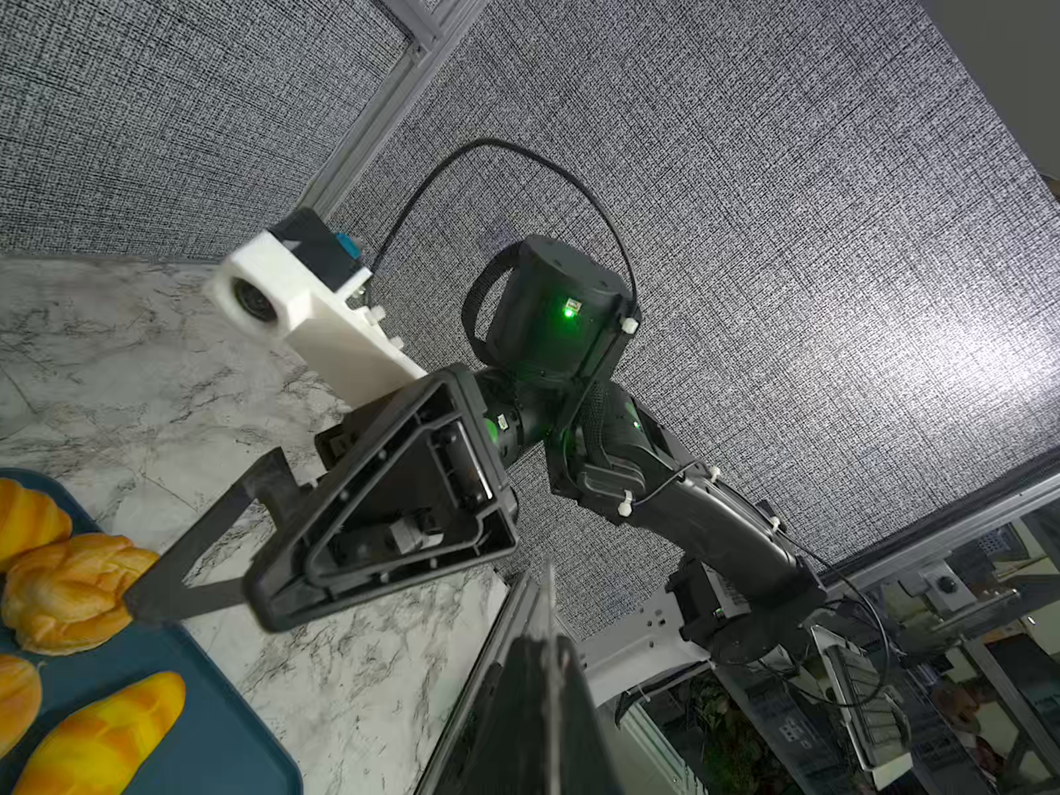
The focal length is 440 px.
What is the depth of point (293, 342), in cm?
17.1
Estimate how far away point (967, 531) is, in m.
0.657
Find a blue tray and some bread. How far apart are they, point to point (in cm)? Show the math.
Blue tray: pixel (221, 752), depth ≈ 37.9 cm
Bread: pixel (71, 581), depth ≈ 33.2 cm
Gap in the image plane ≈ 17.4 cm
Depth gap = 37.9 − 33.2 = 4.7 cm
Distance = √(gap in the image plane² + depth gap²) = √(17.4² + 4.7²) = 18.0 cm
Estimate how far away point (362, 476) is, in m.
0.144
